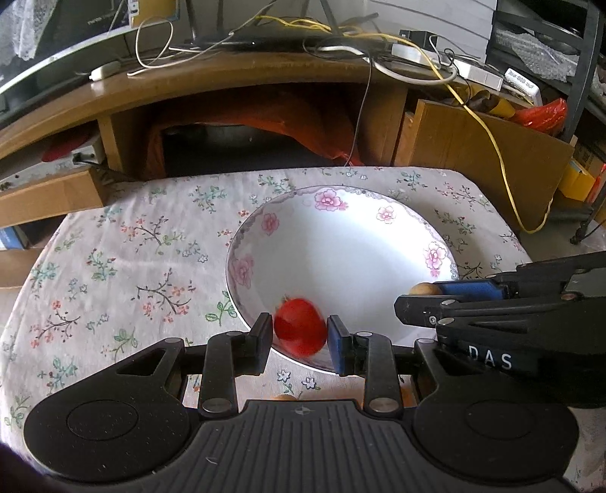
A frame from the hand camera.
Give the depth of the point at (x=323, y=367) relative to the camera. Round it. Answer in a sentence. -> From where the picture was taken, the point at (x=323, y=367) is about 0.16 metres away.
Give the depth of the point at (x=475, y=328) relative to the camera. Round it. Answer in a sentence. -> From where the picture was taken, the point at (x=475, y=328) is about 0.09 metres away.
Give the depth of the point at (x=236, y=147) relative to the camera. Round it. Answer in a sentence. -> From where the picture was taken, the point at (x=236, y=147) is about 0.41 metres away.
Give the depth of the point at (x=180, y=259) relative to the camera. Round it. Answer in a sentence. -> From where the picture was taken, the point at (x=180, y=259) is about 0.25 metres away.
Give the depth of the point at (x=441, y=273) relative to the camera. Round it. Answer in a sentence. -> From where the picture was taken, the point at (x=441, y=273) is about 0.22 metres away.
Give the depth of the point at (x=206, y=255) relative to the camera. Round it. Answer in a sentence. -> From where the picture was taken, the point at (x=206, y=255) is about 0.25 metres away.
